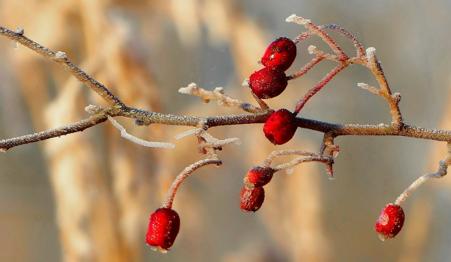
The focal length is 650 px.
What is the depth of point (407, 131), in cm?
15.9
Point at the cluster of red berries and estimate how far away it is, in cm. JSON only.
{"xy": [275, 88], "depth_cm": 14.8}
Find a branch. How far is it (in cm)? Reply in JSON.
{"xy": [219, 98], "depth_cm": 15.0}
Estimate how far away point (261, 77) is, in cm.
14.9
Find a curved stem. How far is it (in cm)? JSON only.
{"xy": [185, 176], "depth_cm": 14.5}
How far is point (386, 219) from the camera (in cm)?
15.6
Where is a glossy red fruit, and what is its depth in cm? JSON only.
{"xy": [163, 229], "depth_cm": 14.7}
